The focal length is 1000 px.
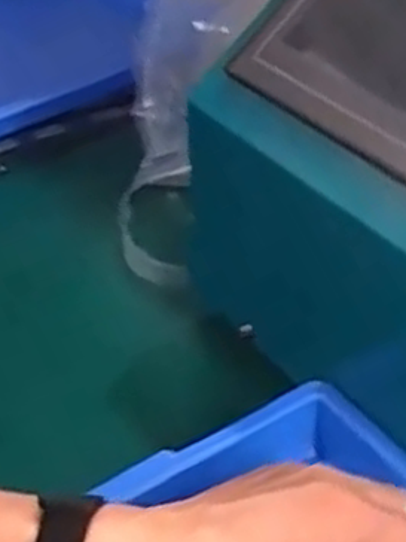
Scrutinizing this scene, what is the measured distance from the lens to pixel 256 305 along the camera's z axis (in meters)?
0.665

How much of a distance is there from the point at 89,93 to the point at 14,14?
0.244 meters

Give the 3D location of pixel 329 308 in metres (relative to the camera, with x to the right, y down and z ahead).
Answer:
(0.078, 0.023, 0.619)

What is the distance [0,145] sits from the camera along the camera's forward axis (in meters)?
0.868

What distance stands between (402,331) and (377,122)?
139 millimetres

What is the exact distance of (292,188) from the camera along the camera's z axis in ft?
1.909

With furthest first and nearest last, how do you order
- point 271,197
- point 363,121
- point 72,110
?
point 72,110 → point 271,197 → point 363,121

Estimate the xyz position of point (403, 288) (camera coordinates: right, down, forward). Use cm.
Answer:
(11.7, 1.0, 58.1)

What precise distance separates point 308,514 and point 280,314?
0.238 metres

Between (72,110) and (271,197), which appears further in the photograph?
(72,110)

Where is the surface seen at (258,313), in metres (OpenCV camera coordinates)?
(0.037, 0.028, 0.668)

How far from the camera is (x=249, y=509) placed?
16.97 inches

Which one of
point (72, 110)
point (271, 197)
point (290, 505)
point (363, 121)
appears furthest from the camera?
point (72, 110)

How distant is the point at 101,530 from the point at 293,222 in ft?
0.792

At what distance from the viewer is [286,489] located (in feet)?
1.442

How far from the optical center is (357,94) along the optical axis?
1.737ft

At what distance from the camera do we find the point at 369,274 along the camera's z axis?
23.05 inches

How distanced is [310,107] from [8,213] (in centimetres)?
38.6

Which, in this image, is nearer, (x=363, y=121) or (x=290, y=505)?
(x=290, y=505)

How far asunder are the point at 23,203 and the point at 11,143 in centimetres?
6.2

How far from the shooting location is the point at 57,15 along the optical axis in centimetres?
109.4

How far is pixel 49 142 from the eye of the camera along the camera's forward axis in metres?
0.864
